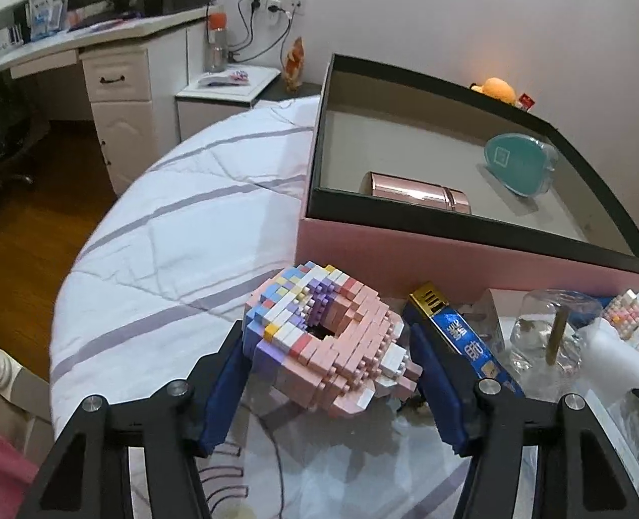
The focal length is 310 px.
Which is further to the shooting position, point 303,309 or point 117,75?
point 117,75

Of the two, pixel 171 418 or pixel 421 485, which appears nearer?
pixel 171 418

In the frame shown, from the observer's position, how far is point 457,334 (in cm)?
12.8

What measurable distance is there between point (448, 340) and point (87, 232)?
4.408ft

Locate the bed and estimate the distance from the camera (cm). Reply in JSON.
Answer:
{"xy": [186, 237], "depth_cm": 15.9}

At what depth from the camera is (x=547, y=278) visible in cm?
14.1

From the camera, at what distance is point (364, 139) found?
254 millimetres

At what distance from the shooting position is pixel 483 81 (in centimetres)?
104.4

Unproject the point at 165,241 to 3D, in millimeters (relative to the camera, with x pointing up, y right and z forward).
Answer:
(9, -84, 155)

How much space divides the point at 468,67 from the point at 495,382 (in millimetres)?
1386

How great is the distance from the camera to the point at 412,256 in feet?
0.439

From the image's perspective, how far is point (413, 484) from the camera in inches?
3.79

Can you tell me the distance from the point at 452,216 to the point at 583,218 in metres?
0.243

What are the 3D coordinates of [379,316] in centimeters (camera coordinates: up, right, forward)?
(-1.9, 2.0, 10.2)

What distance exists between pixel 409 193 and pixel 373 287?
4.9cm

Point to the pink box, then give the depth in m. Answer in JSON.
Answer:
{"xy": [464, 262], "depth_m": 0.135}

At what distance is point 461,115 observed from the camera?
0.293m

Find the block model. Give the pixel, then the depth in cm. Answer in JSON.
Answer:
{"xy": [328, 348], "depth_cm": 8.7}

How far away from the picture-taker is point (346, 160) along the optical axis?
228mm

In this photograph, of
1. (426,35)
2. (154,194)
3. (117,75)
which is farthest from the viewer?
(426,35)
